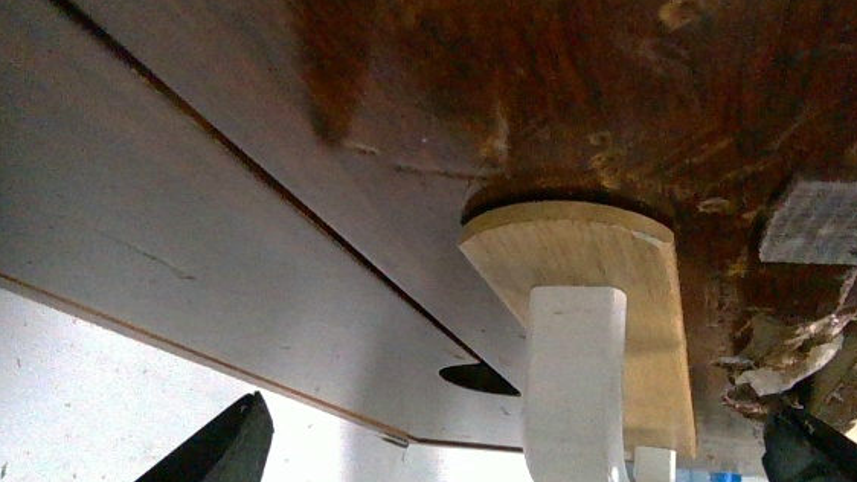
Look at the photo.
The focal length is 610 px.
the tan plate at (536, 243) lateral displacement: Right 2 millimeters
